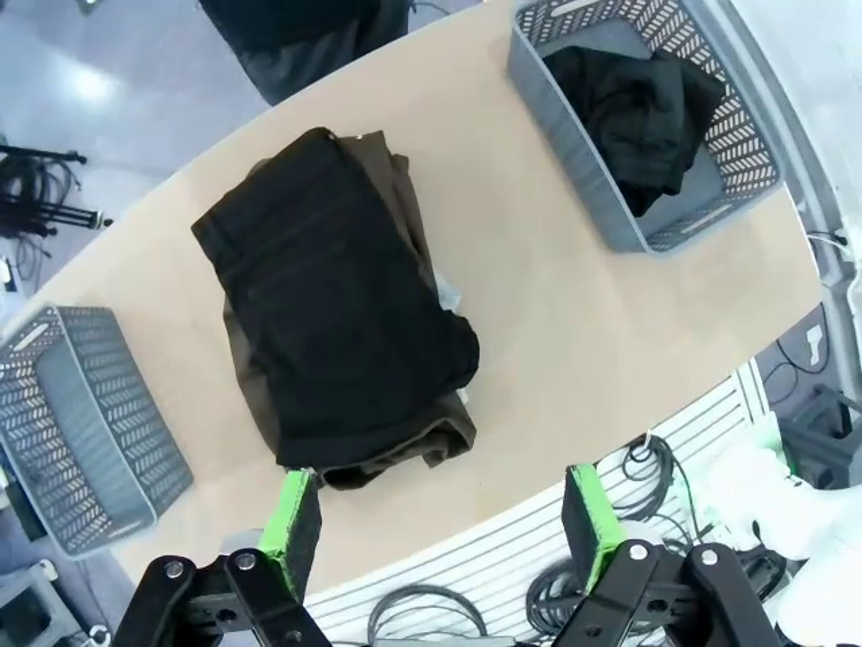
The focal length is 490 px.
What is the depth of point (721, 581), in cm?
7.9
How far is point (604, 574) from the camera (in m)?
0.09
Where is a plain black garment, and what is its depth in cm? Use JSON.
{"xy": [337, 303], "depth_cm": 47.4}
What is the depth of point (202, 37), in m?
1.38
